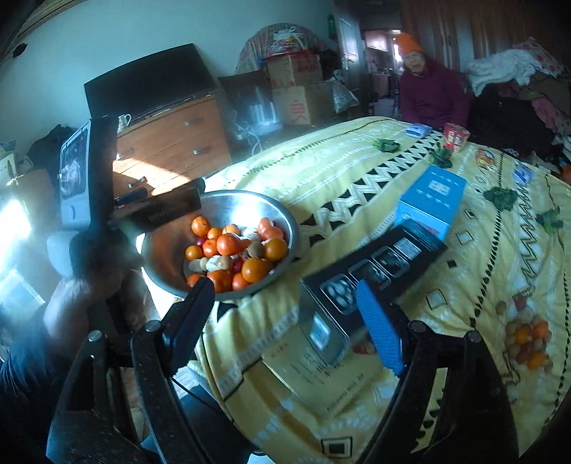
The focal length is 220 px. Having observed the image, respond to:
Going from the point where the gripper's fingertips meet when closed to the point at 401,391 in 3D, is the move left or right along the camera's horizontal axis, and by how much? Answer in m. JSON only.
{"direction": "right", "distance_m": 0.033}

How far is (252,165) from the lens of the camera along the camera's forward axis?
2.396ft

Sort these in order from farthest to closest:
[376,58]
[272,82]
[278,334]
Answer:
1. [376,58]
2. [272,82]
3. [278,334]

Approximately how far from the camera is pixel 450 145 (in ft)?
2.295

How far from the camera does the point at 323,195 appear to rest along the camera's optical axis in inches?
21.51

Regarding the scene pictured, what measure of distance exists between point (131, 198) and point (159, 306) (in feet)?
0.734

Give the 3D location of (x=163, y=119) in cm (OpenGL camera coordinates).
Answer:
(-62.7, 57.1, -93.8)

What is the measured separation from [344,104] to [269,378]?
2.081m

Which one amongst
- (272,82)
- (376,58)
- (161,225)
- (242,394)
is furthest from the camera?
(376,58)

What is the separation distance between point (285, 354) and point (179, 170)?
1173 mm

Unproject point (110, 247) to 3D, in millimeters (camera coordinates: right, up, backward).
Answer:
(-110, -13, -108)

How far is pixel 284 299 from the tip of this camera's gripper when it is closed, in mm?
200

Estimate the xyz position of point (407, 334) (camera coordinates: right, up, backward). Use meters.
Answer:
(0.047, -0.041, -0.066)

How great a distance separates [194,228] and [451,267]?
20.42 inches

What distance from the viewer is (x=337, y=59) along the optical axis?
163.0cm

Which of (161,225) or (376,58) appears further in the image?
(376,58)

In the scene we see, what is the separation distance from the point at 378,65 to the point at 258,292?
239.22 inches

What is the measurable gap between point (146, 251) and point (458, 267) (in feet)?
1.847

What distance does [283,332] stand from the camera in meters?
0.275

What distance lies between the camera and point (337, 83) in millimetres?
1642

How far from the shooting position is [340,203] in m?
0.508

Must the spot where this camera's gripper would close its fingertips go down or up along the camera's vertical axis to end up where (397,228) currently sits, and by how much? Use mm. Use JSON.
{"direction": "up", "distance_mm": 34}

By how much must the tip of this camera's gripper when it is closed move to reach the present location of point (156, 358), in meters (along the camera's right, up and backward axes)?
(-0.043, -0.007, 0.075)

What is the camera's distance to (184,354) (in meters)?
0.070

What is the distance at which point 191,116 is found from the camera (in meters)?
1.034

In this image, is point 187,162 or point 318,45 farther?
point 318,45

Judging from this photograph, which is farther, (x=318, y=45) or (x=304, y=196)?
(x=318, y=45)
